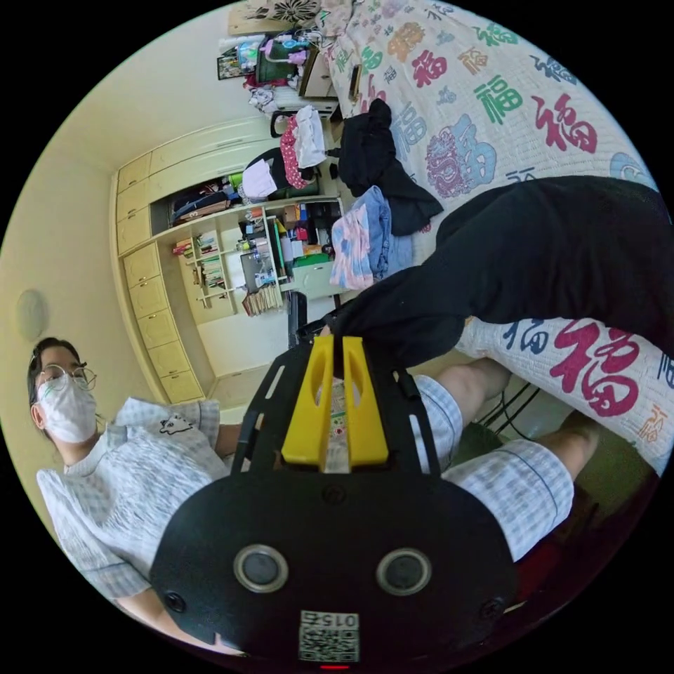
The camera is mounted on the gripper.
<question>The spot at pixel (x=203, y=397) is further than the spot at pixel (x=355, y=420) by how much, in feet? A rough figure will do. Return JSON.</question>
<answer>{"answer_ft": 7}</answer>
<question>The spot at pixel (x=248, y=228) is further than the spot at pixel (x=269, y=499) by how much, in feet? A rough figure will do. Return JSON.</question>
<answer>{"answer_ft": 6}</answer>
